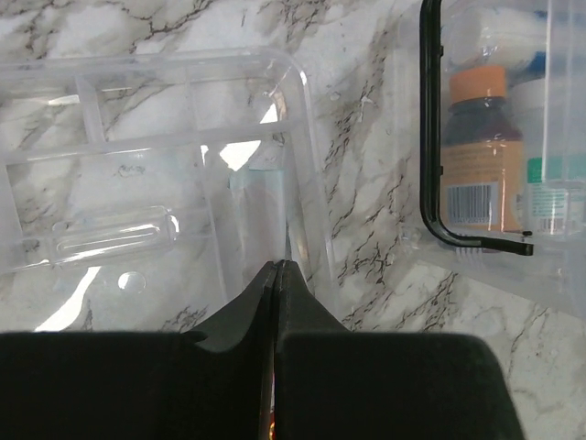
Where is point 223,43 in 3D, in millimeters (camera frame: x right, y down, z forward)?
(-38, -95, 188)

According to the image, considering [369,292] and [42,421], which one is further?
[369,292]

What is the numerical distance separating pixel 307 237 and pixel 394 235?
0.06 m

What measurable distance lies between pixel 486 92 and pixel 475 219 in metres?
0.07

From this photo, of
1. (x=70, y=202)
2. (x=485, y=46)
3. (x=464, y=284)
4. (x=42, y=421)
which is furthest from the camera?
(x=464, y=284)

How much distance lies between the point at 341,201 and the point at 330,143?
3.4cm

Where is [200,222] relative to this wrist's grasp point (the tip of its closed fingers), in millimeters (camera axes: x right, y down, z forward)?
(-44, -20, 43)

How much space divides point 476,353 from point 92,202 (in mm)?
188

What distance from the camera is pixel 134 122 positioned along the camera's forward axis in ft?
0.59

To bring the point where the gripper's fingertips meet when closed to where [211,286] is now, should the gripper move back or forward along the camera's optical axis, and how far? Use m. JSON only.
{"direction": "forward", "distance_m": 0.047}

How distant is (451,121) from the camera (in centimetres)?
20.3

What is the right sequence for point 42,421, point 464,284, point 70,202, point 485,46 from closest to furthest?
point 42,421 → point 70,202 → point 485,46 → point 464,284

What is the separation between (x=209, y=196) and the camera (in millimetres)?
192

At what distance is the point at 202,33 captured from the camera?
0.605 ft

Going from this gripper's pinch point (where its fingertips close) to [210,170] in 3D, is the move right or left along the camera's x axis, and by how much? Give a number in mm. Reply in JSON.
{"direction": "left", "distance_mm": 39}

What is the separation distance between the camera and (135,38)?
0.18 meters

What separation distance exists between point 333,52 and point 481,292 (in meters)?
0.18

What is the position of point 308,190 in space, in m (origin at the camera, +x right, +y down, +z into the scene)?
(0.007, -0.020, 0.206)

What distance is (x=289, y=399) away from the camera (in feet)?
0.10

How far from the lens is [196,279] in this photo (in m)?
0.19

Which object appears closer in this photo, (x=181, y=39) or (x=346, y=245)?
(x=181, y=39)

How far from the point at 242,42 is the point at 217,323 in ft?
0.53

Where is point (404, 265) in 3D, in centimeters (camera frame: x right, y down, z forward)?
(6.8, 2.5, 22.6)

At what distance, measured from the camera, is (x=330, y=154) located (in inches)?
8.18

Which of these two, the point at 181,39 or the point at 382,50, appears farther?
the point at 382,50

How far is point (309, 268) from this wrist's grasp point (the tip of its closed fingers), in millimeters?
63

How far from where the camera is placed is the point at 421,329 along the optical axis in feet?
0.77
